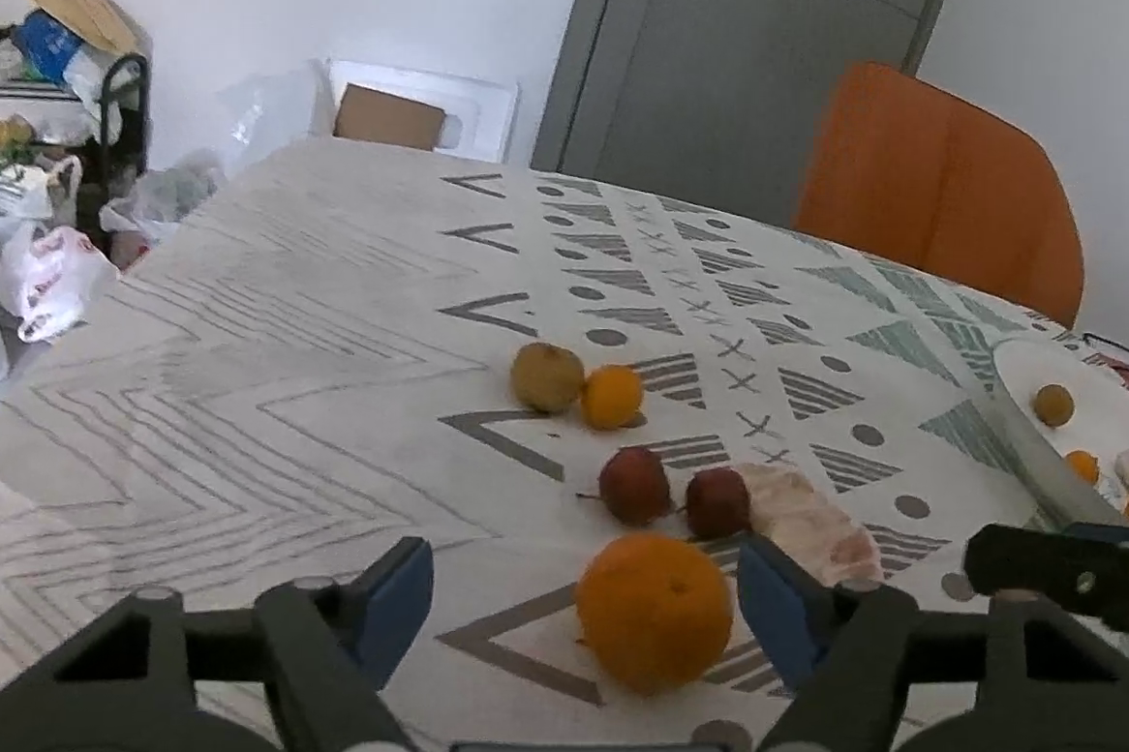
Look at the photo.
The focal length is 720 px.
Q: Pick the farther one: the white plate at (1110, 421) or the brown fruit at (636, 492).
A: The white plate
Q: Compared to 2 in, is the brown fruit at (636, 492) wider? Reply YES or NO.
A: NO
